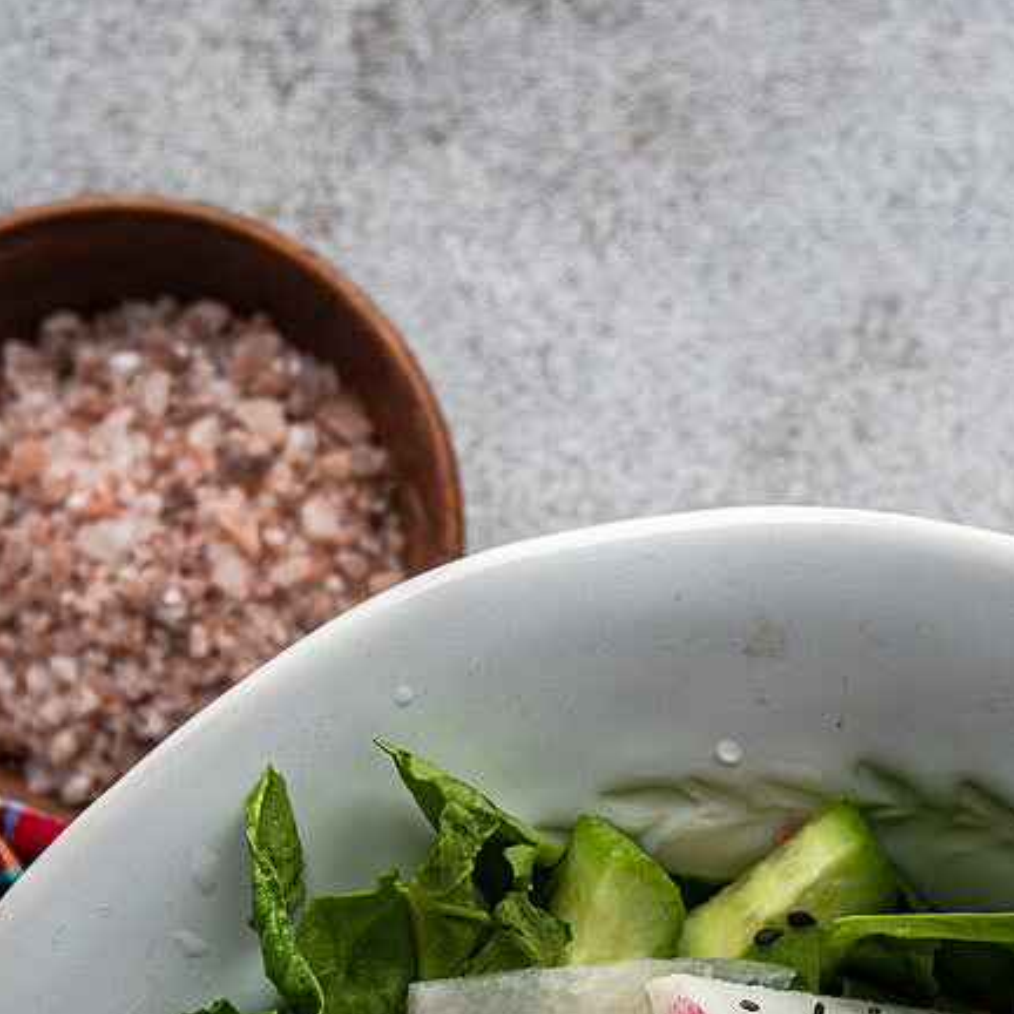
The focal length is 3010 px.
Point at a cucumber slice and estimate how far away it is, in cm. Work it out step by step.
Location: (799, 886)
Edges: (679, 944), (881, 846)
Size in pixels = sqrt((881 - 679)^2 + (944 - 846)^2) = 225 px
True size ≈ 2.8 cm
Depth = focal length * true size / size in pixels = 3010 * 2.8 / 225 = 37.5 cm
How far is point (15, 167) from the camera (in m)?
0.516
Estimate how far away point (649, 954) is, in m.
0.374
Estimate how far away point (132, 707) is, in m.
0.471
